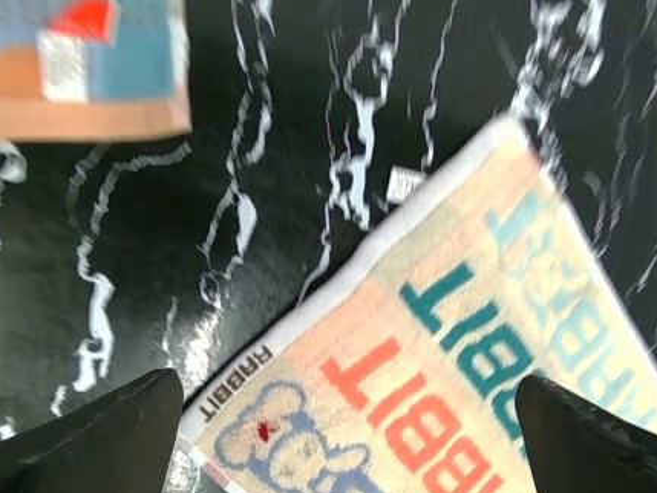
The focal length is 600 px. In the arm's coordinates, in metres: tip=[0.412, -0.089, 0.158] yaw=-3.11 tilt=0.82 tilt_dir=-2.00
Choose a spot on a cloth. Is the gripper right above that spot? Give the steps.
Cloth: at (22, 39)
Where the gripper would land: (217, 308)
Error right in the image ~ -0.075 m
Error up in the image ~ 0.109 m
Image right, in the arm's axes = (cos(yaw), sin(yaw)) = (cos(-3.11), sin(-3.11)) = (-1.000, -0.032)
Image up, in the arm's axes = (-sin(yaw), cos(yaw)) = (0.032, -1.000)
Move = error right * image right + error up * image up = -0.075 * (-1.000, -0.032) + 0.109 * (0.032, -1.000) = (0.078, -0.107) m
Goal = tip + move = (0.412, -0.089) + (0.078, -0.107) = (0.490, -0.196) m
Distance to move = sqrt(0.078**2 + (-0.107)**2) = 0.132 m
Lined up (within 0.02 m)? 0.132 >= 0.02, so no
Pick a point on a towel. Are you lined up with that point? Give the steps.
Towel: at (362, 429)
Where the gripper would land: (217, 308)
Error right in the image ~ 0.077 m
Error up in the image ~ -0.071 m
Image right, in the arm's axes = (cos(yaw), sin(yaw)) = (cos(-3.11), sin(-3.11)) = (-1.000, -0.032)
Image up, in the arm's axes = (-sin(yaw), cos(yaw)) = (0.032, -1.000)
Move = error right * image right + error up * image up = 0.077 * (-1.000, -0.032) + (-0.071) * (0.032, -1.000) = (-0.079, 0.069) m
Goal = tip + move = (0.412, -0.089) + (-0.079, 0.069) = (0.333, -0.020) m
Distance to move = sqrt((-0.079)**2 + 0.069**2) = 0.105 m
Lined up (within 0.02 m)? 0.105 >= 0.02, so no
